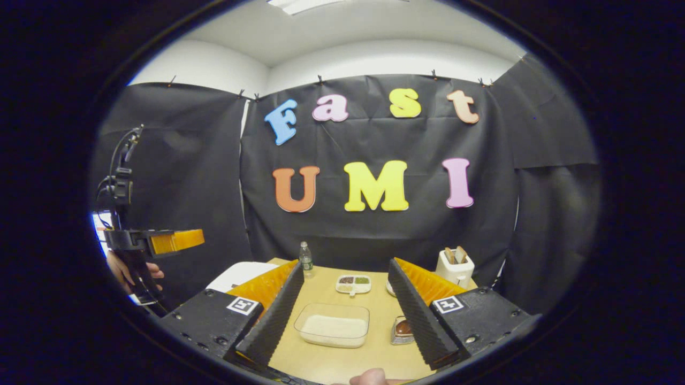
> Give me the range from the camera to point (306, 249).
Roughly 79.4 centimeters.
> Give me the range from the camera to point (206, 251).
Roughly 88.1 centimeters.
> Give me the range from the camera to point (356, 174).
Roughly 99.2 centimeters.
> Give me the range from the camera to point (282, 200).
Roughly 104.7 centimeters.
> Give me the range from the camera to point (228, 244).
Roughly 95.2 centimeters.
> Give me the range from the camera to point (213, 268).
Roughly 89.5 centimeters.
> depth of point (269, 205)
Roughly 104.5 centimeters.
